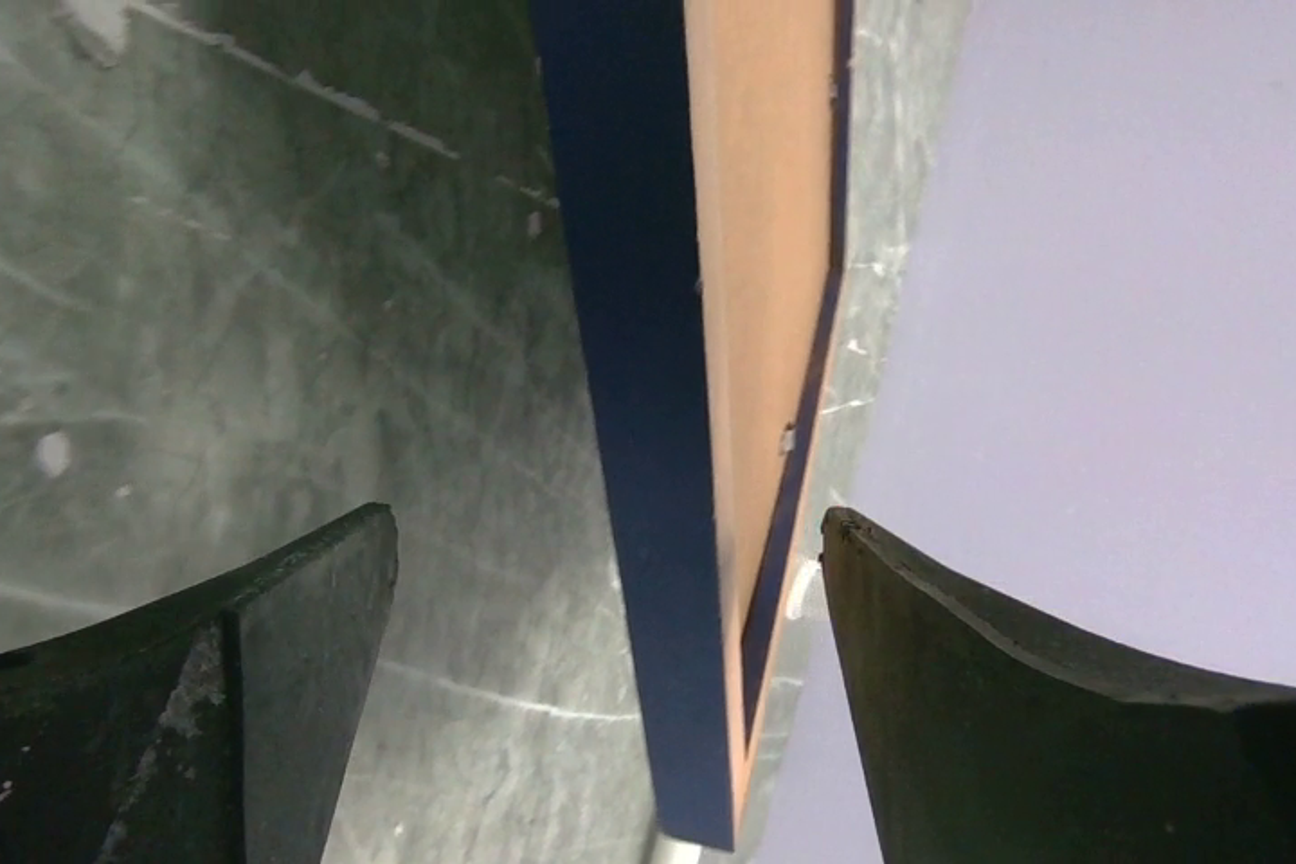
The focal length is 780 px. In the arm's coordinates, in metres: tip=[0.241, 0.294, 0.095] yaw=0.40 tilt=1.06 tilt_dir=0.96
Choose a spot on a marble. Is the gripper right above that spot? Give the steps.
Marble: at (215, 305)
Going straight down, the gripper lands at: (605, 526)
Offset right in the image: about -0.021 m
Offset up in the image: about 0.036 m
Image right, in the arm's axes = (cos(yaw), sin(yaw)) = (cos(0.40), sin(0.40)) = (0.921, 0.389)
Image up, in the arm's axes = (-sin(yaw), cos(yaw)) = (-0.389, 0.921)
Move = offset right * image right + offset up * image up = -0.021 * (0.921, 0.389) + 0.036 * (-0.389, 0.921) = (-0.033, 0.025) m
New position = tip + move = (0.241, 0.294) + (-0.033, 0.025) = (0.208, 0.319) m
Length of the move = sqrt((-0.033)^2 + 0.025^2) = 0.041 m
Lined up (within 0.02 m)? 0.041 >= 0.02, so no
